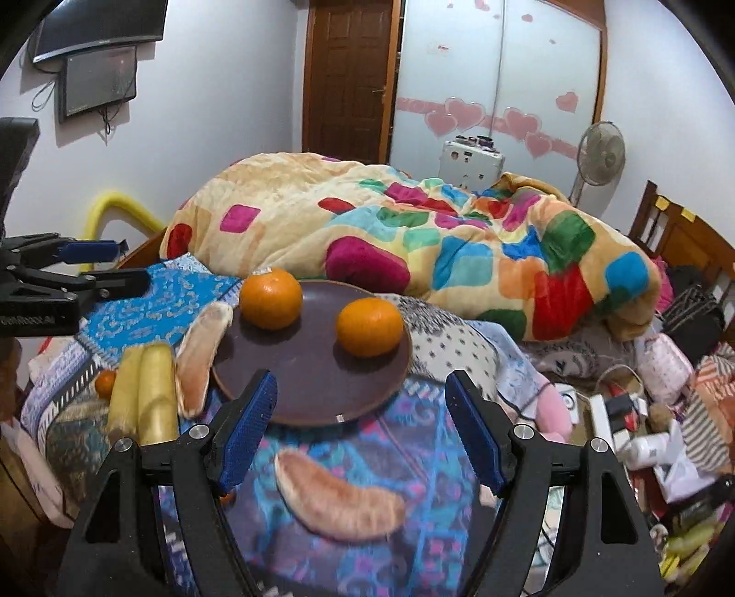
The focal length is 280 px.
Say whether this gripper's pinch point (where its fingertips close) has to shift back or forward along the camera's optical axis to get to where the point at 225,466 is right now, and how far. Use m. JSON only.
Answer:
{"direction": "back", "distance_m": 0.067}

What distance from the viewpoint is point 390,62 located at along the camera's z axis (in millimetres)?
1386

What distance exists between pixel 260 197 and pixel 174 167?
1.08 metres

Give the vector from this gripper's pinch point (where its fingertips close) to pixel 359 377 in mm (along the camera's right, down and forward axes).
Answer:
(-1, 30, 124)

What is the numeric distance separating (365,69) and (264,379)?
2.76m

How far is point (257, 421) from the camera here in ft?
0.30

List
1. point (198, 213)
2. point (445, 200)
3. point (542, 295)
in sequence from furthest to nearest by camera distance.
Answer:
point (445, 200), point (198, 213), point (542, 295)

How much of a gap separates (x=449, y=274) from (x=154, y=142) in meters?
1.53

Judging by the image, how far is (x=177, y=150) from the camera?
1.18 metres

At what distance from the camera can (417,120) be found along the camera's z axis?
64.99 inches

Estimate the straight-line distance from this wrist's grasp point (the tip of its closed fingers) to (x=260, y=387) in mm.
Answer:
49

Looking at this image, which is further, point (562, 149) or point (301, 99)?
point (301, 99)

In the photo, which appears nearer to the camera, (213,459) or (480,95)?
(213,459)

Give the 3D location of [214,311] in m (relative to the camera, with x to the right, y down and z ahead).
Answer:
(-0.136, 0.007, 0.244)

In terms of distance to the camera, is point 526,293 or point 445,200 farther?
point 445,200

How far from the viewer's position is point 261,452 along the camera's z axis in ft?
0.62

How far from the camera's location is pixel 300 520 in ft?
0.50

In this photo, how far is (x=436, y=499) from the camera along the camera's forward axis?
168 mm

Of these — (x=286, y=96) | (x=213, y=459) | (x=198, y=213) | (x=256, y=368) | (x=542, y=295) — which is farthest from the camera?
(x=286, y=96)

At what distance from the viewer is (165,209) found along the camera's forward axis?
48.89 inches

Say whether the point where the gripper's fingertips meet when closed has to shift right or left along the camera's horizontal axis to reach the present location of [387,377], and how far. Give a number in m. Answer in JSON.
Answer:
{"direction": "right", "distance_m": 0.024}

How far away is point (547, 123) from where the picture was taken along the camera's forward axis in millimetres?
1334

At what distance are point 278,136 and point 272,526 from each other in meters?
2.73

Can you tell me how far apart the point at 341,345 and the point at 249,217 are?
0.47m

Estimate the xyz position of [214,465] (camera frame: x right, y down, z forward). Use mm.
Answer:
(-40, 44, 61)

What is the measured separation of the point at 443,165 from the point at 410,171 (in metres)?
0.42

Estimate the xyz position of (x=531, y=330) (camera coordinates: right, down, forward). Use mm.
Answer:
(329, 50, 469)
